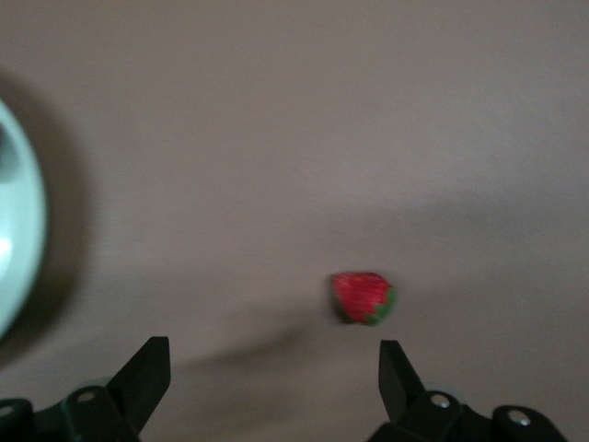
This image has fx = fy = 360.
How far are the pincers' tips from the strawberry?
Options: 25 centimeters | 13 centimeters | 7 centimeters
7 centimeters
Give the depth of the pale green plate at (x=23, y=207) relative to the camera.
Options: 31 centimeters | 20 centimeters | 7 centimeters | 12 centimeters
20 centimeters
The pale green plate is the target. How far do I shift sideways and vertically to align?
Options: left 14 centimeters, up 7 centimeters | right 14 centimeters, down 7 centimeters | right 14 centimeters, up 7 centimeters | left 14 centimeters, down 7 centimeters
left 14 centimeters, up 7 centimeters
